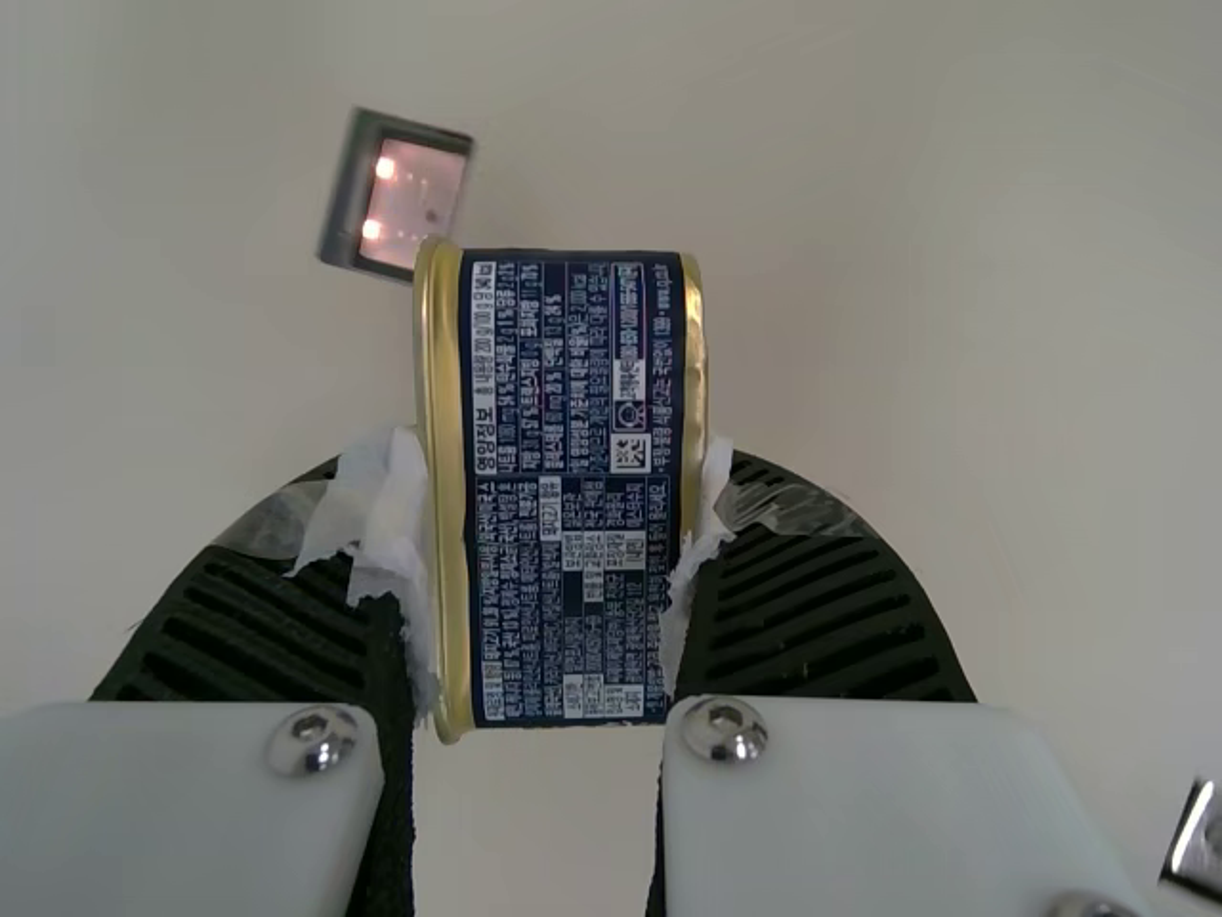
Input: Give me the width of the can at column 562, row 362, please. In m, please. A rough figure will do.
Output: The true width of the can at column 562, row 362 is 0.04 m.
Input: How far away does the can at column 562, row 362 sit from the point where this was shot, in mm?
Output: The can at column 562, row 362 appears at a camera distance of 117 mm.
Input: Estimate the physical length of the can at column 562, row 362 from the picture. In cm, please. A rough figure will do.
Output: At full length, the can at column 562, row 362 measures close to 8 cm.
